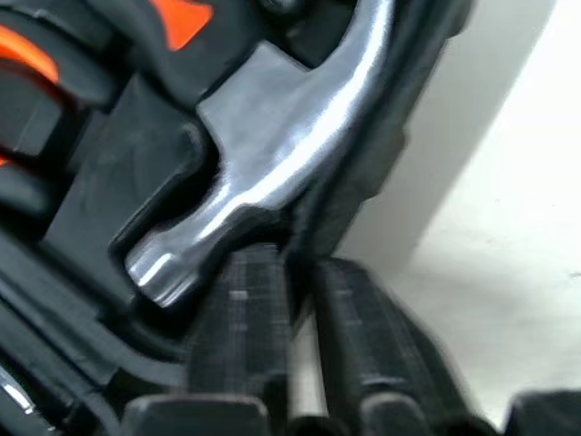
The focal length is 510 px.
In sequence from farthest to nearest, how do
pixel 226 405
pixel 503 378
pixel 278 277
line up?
pixel 503 378
pixel 278 277
pixel 226 405

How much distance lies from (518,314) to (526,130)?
40 millimetres

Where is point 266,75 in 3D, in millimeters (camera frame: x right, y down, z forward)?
(-5, -31, 115)

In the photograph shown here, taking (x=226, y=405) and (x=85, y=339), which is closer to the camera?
(x=226, y=405)

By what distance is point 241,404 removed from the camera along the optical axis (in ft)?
0.194

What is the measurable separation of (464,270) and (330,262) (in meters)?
0.033

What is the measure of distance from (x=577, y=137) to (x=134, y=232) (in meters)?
0.099

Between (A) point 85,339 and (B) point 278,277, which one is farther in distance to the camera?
(A) point 85,339

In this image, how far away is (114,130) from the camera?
126mm

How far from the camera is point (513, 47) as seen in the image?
11.7cm

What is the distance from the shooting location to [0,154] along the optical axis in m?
0.134

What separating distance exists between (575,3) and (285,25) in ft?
0.206

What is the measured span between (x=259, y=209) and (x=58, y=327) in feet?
0.193

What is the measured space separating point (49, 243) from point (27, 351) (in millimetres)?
28

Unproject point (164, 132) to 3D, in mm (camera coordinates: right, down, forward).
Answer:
(-30, -20, 121)

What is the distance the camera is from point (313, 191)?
11.1 cm

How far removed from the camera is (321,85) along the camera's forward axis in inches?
4.37

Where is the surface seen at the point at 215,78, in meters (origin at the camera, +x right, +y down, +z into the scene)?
(-0.017, -0.032, 0.119)

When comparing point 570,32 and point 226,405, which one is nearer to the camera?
point 226,405

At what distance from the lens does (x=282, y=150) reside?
0.110 m

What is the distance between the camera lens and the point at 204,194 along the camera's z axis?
120 mm

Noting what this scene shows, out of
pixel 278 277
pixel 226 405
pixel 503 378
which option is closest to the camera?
pixel 226 405

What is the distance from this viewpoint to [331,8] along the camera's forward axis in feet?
0.393
